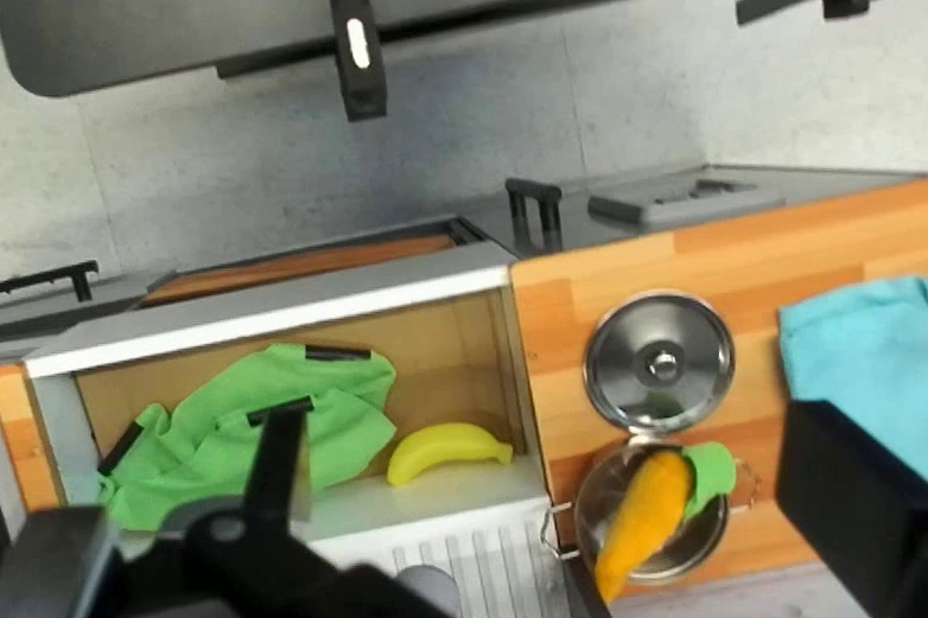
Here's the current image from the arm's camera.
the lid located at column 662, row 342 width estimate = 3.6 inches.
the green cloth located at column 188, row 460-the lid located at column 662, row 342 closer to camera = The lid.
